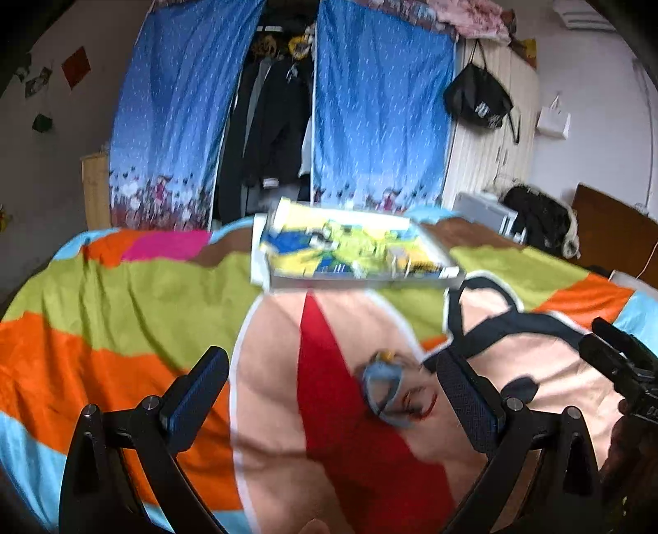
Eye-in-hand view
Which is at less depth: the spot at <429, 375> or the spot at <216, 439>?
spot at <216, 439>
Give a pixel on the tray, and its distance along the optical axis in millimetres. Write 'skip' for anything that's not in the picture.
<354, 279>, 361 mm
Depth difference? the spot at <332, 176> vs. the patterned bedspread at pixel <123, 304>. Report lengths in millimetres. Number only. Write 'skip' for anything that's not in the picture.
724
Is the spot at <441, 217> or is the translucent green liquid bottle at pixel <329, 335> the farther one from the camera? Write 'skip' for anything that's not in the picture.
skip
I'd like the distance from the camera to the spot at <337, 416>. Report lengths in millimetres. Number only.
269
